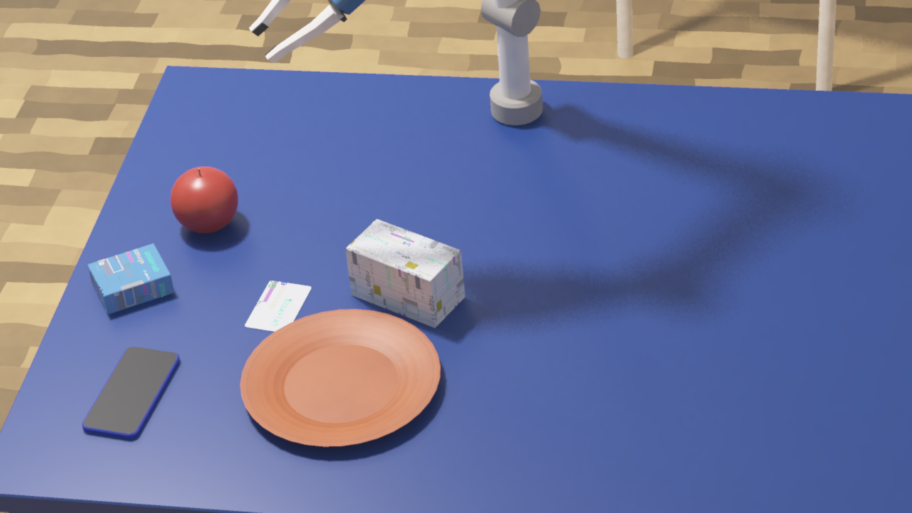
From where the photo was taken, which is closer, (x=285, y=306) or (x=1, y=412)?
(x=285, y=306)

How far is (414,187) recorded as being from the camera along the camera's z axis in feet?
9.12

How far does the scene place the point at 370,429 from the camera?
2.43 m

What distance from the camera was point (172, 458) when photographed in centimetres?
243.3

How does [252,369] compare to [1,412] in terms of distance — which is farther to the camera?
[1,412]

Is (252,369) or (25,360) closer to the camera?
(252,369)

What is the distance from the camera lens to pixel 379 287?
2.59 m

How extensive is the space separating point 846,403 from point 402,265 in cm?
53.1

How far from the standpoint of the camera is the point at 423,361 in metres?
2.51

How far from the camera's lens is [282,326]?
2.59 meters

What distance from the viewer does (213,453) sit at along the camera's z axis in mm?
2435

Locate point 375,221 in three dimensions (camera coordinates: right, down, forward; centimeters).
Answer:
(-9.6, -4.2, 261.5)

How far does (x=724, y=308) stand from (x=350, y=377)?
444 mm

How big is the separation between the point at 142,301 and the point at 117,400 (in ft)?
0.58

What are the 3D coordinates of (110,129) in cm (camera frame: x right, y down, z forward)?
(-62.7, -23.1, 398.1)

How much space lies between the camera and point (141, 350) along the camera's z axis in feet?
8.41

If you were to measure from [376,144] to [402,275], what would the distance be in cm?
35.3

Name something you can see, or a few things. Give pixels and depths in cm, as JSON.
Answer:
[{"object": "box", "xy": [130, 278], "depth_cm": 263.3}, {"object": "phone", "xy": [131, 392], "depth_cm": 250.9}]
